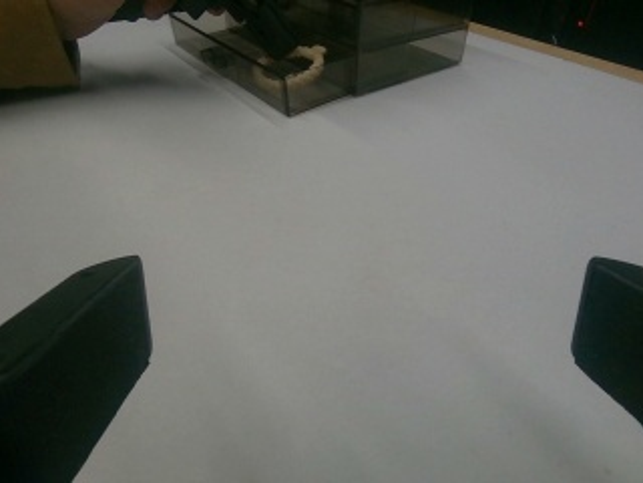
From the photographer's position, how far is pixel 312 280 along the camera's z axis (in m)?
0.201

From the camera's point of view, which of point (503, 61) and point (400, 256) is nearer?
point (400, 256)

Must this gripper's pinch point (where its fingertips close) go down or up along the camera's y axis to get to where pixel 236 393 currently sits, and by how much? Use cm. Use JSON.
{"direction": "down", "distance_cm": 4.8}

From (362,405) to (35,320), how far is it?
11.6 centimetres

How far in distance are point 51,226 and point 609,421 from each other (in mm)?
263

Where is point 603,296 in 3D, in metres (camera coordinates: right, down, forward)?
(0.053, 0.010, 0.083)

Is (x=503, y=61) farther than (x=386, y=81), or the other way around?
(x=503, y=61)

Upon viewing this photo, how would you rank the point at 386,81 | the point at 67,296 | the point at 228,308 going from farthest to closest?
the point at 386,81 > the point at 228,308 > the point at 67,296

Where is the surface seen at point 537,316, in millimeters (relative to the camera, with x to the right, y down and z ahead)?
(92, 32, 188)

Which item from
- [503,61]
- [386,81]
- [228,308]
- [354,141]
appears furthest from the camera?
[503,61]

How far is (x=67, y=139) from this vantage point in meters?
0.300

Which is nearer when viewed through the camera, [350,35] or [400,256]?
[400,256]

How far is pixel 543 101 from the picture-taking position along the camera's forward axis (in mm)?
361

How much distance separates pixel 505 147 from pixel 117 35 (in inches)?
17.40

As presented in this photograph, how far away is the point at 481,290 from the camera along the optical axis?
0.653 ft

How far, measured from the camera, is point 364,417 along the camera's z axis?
0.495 ft

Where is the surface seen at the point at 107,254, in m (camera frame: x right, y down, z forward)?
(-0.105, 0.006, 0.211)

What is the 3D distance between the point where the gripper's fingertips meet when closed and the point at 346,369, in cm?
6.8

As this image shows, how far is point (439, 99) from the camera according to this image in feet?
1.191

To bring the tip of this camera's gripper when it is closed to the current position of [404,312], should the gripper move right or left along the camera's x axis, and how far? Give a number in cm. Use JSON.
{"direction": "right", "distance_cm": 2.9}

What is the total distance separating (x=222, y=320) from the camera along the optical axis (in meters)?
0.182

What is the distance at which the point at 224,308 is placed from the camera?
187mm

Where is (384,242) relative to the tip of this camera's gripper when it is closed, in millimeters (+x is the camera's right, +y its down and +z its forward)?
(26, -6, 111)

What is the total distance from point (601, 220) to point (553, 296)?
0.076 meters

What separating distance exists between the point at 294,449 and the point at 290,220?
12.3 centimetres

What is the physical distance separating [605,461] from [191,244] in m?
0.188

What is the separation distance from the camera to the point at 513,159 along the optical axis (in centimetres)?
29.0
